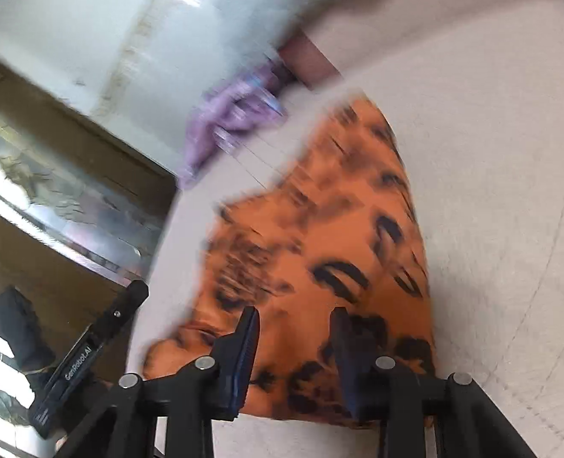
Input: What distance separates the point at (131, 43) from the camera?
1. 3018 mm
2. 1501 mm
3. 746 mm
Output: 3
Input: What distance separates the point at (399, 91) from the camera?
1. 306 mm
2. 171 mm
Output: 1
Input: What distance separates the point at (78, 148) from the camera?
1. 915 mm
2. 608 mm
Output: 1
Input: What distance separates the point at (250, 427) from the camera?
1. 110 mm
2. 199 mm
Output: 2
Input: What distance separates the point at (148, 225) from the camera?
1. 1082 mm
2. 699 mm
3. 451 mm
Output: 1
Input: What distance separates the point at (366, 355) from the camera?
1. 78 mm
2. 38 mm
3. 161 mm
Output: 1
